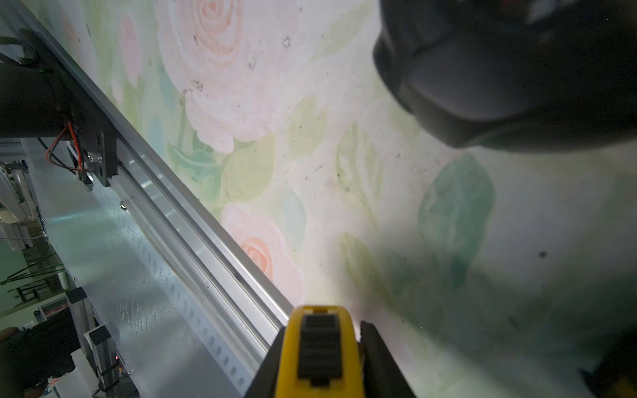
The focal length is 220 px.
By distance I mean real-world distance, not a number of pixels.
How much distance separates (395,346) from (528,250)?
7.0 cm

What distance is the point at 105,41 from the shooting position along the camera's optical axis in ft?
0.591

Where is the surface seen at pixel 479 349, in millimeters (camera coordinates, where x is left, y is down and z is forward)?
(-63, 53, 89)

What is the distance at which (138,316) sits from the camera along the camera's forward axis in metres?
0.337

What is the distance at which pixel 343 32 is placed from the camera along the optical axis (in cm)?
8.5

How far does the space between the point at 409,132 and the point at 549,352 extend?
8.6 cm

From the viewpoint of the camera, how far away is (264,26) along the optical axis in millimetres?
102

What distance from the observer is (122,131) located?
206 millimetres

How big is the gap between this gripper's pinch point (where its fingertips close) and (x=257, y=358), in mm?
119

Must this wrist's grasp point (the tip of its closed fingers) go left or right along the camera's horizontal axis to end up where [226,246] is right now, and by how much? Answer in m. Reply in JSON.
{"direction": "left", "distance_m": 0.071}

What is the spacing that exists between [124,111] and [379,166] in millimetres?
229

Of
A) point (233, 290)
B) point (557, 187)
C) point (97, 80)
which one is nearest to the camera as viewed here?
point (557, 187)

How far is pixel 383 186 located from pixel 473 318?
60 millimetres

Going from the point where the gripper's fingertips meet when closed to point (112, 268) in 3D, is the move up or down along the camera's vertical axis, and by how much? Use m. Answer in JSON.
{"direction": "down", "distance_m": 0.038}

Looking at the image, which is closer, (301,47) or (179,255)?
(301,47)

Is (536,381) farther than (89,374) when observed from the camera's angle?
No

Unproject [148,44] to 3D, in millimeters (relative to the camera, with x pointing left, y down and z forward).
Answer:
(117, -102, 151)

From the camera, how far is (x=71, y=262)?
1.711 feet

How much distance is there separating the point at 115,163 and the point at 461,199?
30.1 cm

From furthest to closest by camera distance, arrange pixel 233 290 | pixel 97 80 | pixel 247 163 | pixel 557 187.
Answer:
pixel 97 80 → pixel 233 290 → pixel 247 163 → pixel 557 187

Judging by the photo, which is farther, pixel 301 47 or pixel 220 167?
pixel 220 167

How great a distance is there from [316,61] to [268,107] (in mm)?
33

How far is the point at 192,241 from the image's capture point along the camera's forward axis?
0.189 meters

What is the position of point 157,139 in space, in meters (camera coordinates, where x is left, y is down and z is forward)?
(0.130, -0.049, 0.177)

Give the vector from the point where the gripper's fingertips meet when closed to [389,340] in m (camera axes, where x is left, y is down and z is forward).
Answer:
(-0.033, 0.011, 0.016)

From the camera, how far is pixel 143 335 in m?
0.346

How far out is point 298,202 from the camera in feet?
0.388
